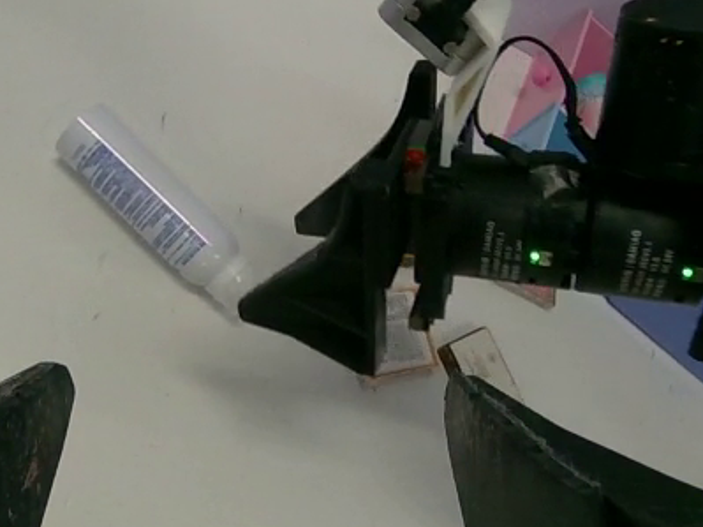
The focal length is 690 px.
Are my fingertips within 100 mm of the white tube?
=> No
